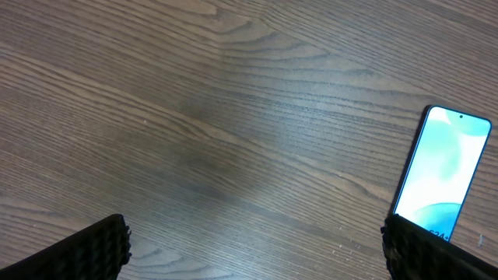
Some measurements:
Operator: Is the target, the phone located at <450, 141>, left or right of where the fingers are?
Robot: right
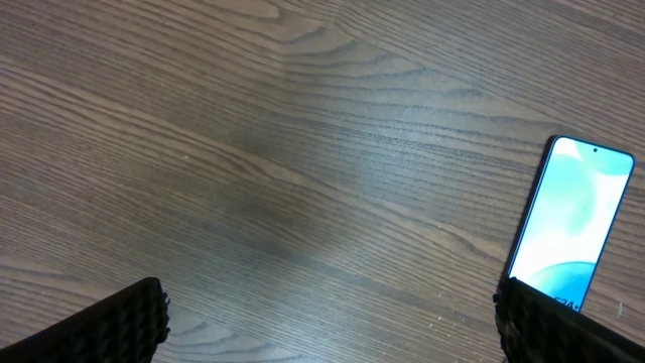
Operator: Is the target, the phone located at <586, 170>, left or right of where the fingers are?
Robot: right
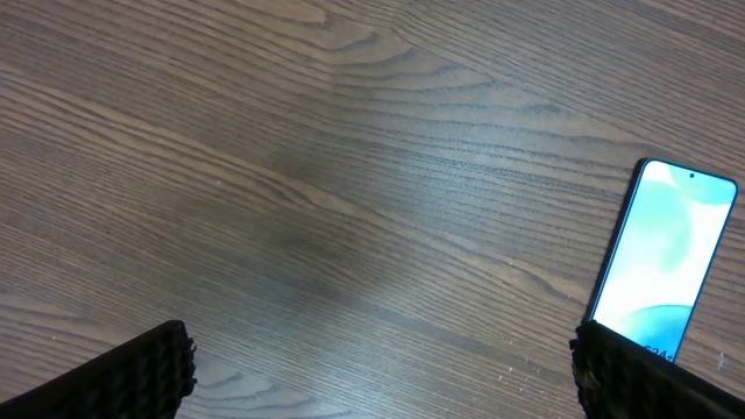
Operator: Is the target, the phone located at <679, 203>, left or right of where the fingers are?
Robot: right
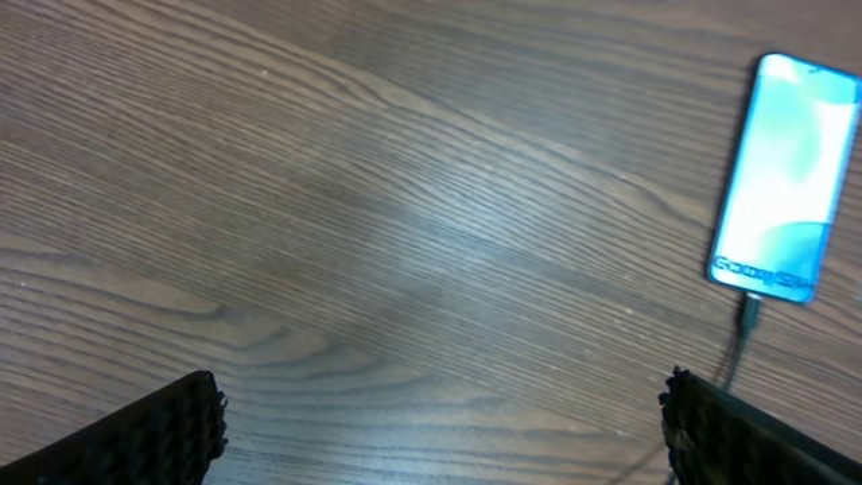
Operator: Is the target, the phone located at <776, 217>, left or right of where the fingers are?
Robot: right
